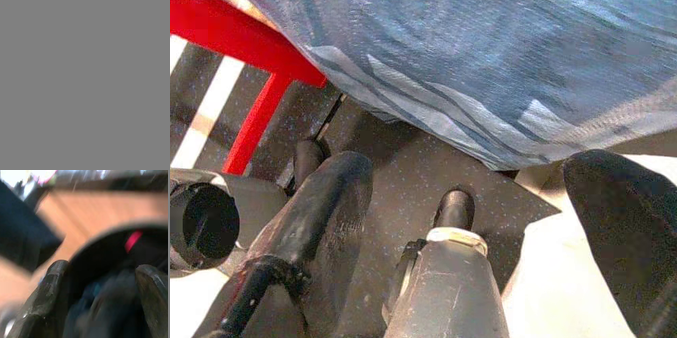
which one closer to camera, pixel column 144, row 281 or pixel column 55, row 308?
A: pixel column 144, row 281
B: pixel column 55, row 308
B
which one closer to camera, pixel column 126, row 249 or pixel column 148, row 301?
A: pixel column 126, row 249
B: pixel column 148, row 301
B
Please tell me the depth of pixel column 39, row 290 as seen from the camera.
A: 40 mm
B: 65 mm
C: 177 mm
D: 107 mm
B
